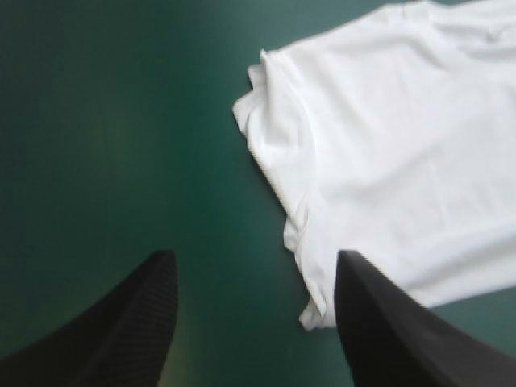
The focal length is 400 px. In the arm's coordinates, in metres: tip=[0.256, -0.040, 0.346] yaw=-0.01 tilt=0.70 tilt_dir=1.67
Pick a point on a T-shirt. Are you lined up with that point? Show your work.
T-shirt: pixel (376, 121)
Where the gripper would land if lowered straight down: (285, 299)
Error right in the image ≈ 0.107 m
Error up in the image ≈ 0.178 m
Image right, in the arm's axes = (cos(yaw), sin(yaw)) = (cos(-0.01), sin(-0.01)) = (1.000, -0.010)
Image up, in the arm's axes = (-sin(yaw), cos(yaw)) = (0.010, 1.000)
Move = error right · image right + error up · image up = 0.107 · (1.000, -0.010) + 0.178 · (0.010, 1.000) = (0.109, 0.177) m
New position = tip + move = (0.256, -0.040) + (0.109, 0.177) = (0.365, 0.137) m
Distance to move = √(0.109² + 0.177²) = 0.208 m
Lined up (within 0.02 m)? 0.208 ≥ 0.02, so no
